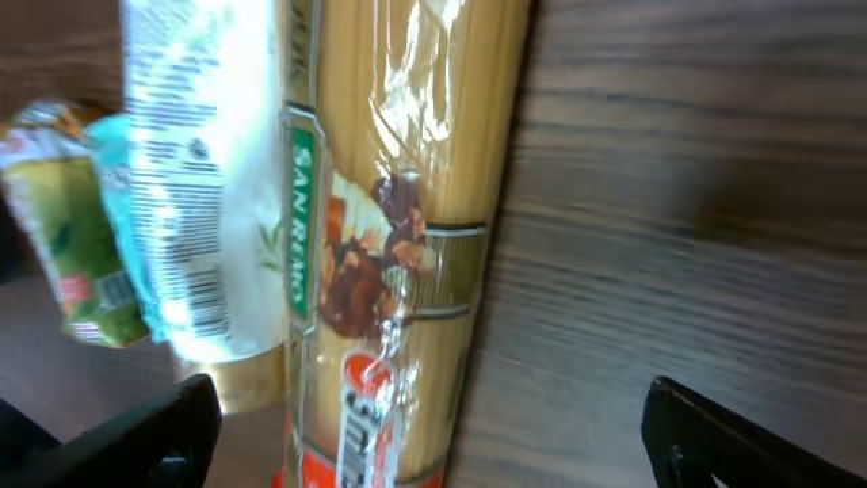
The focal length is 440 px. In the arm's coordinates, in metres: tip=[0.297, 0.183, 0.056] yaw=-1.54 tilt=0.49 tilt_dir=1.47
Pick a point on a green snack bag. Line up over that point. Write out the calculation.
Green snack bag: pixel (46, 170)
Going straight down, the gripper lands at: (525, 280)
Gap right in the image ≈ -0.241 m
Gap up in the image ≈ 0.020 m
Image right, in the arm's axes = (cos(yaw), sin(yaw)) = (cos(-1.54), sin(-1.54)) = (0.031, -1.000)
Image up, in the arm's axes = (-sin(yaw), cos(yaw)) = (1.000, 0.031)
Move = gap right · image right + gap up · image up = -0.241 · (0.031, -1.000) + 0.020 · (1.000, 0.031) = (0.013, 0.242) m
New position = tip + move = (0.297, 0.183) + (0.013, 0.242) = (0.310, 0.425) m
Length of the move = √(0.013² + 0.242²) = 0.242 m
Lined up already (within 0.02 m)? 0.242 ≥ 0.02, so no
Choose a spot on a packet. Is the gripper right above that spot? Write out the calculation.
Packet: pixel (401, 83)
Going straight down, the gripper lands at: (525, 280)
Gap right in the image ≈ -0.028 m
Gap up in the image ≈ 0.064 m
Image right, in the arm's axes = (cos(yaw), sin(yaw)) = (cos(-1.54), sin(-1.54)) = (0.031, -1.000)
Image up, in the arm's axes = (-sin(yaw), cos(yaw)) = (1.000, 0.031)
Move = gap right · image right + gap up · image up = -0.028 · (0.031, -1.000) + 0.064 · (1.000, 0.031) = (0.063, 0.030) m
New position = tip + move = (0.297, 0.183) + (0.063, 0.030) = (0.360, 0.213) m
Length of the move = √(0.063² + 0.030²) = 0.070 m
Lined up (within 0.02 m)? 0.070 ≥ 0.02, so no
